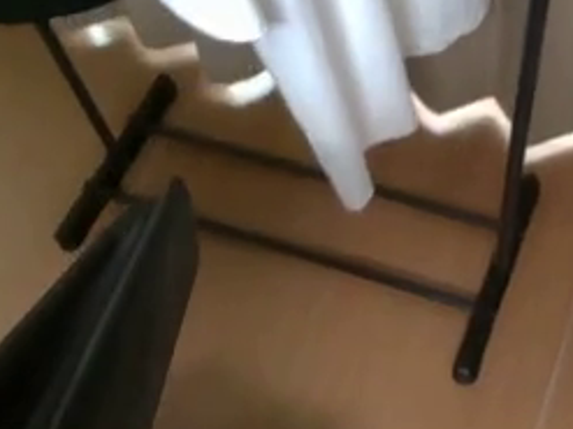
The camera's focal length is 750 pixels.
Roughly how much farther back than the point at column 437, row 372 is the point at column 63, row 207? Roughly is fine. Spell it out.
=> twenty-eight centimetres
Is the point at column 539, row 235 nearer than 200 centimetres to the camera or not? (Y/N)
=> Y
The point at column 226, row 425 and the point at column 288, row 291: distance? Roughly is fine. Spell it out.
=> twenty-four centimetres
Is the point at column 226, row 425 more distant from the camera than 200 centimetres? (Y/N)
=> N
